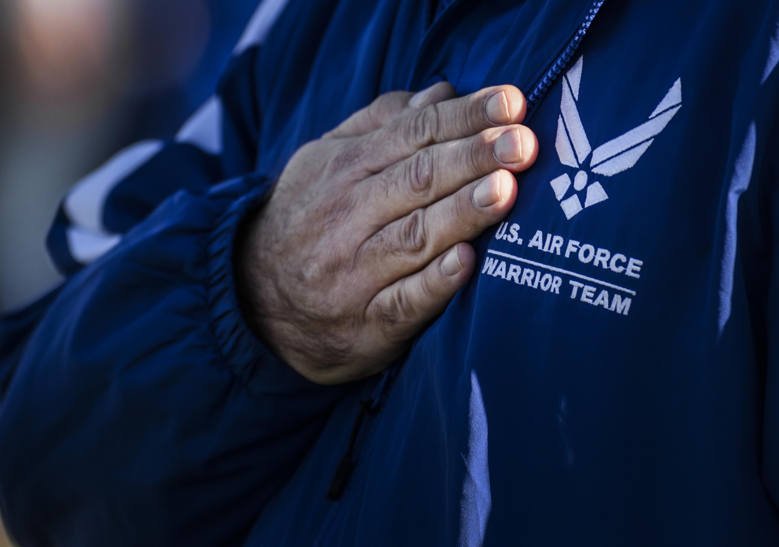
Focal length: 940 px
Input: Please give distance of the white horizontal line seen at 563,271 from the white embroidered logo seen at 604,152.
Output: About 5.3 centimeters.
Input: Estimate the distance from the camera to the white embroidered logo seen at 604,152.
Output: About 39.9 centimeters.
Input: Which lies at a shorter distance from the camera: the white horizontal line or the drawstring cord?
Output: The white horizontal line.
Input: Is the elastic cuff nearer the camera than the spot at pixel 688,434 is? (Y/N)
Output: N.
Input: Work out how far the spot at pixel 259,456 is from the camera's viewpoint.
Output: About 52.1 centimeters.
Input: Which has the larger distance to the camera, the spot at pixel 713,81 or the spot at pixel 178,416?
Output: The spot at pixel 178,416.
Input: Could you work out the distance between the drawstring cord seen at 355,433 and the spot at pixel 713,81?
Output: About 23.8 centimeters.
